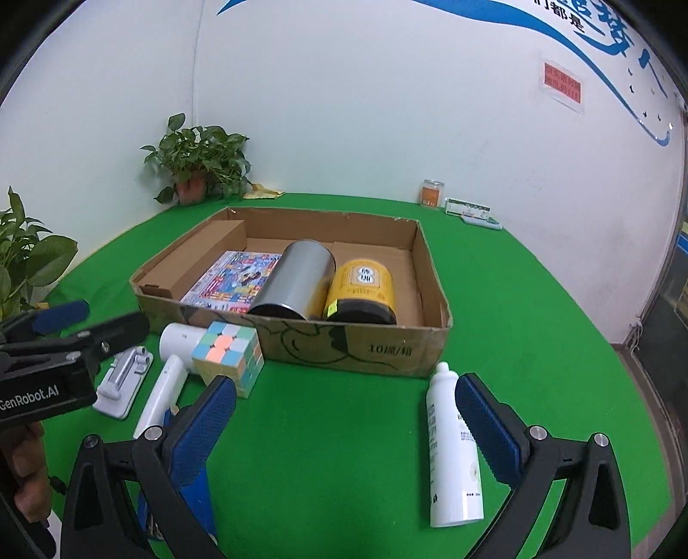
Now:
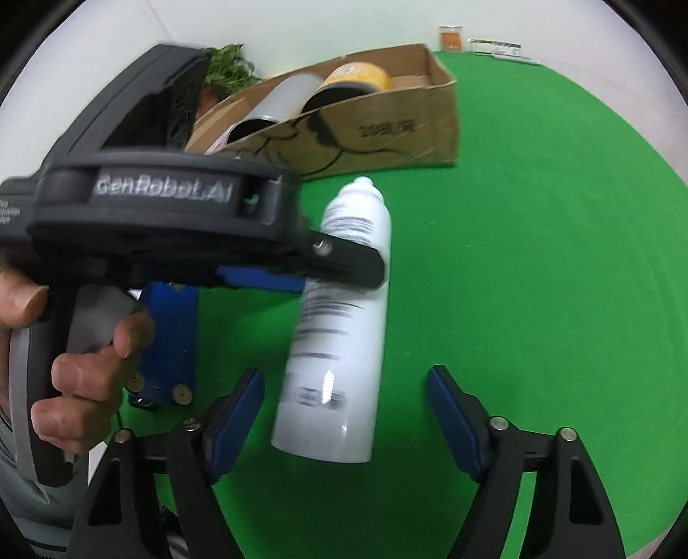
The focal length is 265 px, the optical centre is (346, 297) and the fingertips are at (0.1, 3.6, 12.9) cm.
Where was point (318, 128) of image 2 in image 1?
[336, 336]
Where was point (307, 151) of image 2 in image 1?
[319, 348]
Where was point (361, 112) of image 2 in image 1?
[376, 335]
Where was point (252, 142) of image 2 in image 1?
[273, 324]
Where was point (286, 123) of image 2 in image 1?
[311, 324]
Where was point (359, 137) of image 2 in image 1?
[366, 351]
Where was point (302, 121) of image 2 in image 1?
[325, 328]
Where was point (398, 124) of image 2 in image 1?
[399, 349]
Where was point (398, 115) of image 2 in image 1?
[403, 344]
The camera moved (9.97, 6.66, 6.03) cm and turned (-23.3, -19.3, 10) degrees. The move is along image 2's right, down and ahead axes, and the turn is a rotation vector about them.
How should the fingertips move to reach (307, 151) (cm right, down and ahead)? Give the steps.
Match in image 1: (319, 348)
Lens distortion: noticeable, but triangulation still works here
Corrected for the turn = (319, 348) rotated by (23.3, 19.3, -10) degrees = (410, 234)
Parallax in x = 410 − 307 = 103 px
Pixels from centre = 410 − 346 = 64 px
Depth = (focal length × move right − pixels from centre × move ahead) / parallax = (265 × 9.97 − 64 × 6.03) / 103 = (2642.05 − 385.92) / 103 = 2256.13 / 103 = 21.9 cm
Right of the camera ≈ -3.6 cm
Down from the camera ≈ -13.7 cm
From the fingertips = (right, down, depth) − fingertips = (-3.6, -13.7, 21.9) − (0.1, 3.6, 12.9) = (-3.7, -17.3, 9.0) cm
Would the fingertips close on that exact spot? no
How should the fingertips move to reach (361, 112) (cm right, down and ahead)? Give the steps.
Match in image 1: (376, 335)
Lens distortion: noticeable, but triangulation still works here
Corrected for the turn = (376, 335) rotated by (23.3, 19.3, -10) degrees = (474, 207)
Parallax in x = 474 − 361 = 113 px
Pixels from centre = 474 − 346 = 128 px
Depth = (focal length × move right − pixels from centre × move ahead) / parallax = (265 × 9.97 − 128 × 6.03) / 113 = (2642.05 − 771.84) / 113 = 1870.21 / 113 = 16.6 cm
Right of the camera ≈ 1.1 cm
Down from the camera ≈ -14.2 cm
From the fingertips = (right, down, depth) − fingertips = (1.1, -14.2, 16.6) − (0.1, 3.6, 12.9) = (1.0, -17.8, 3.7) cm
Would the fingertips close on that exact spot? no
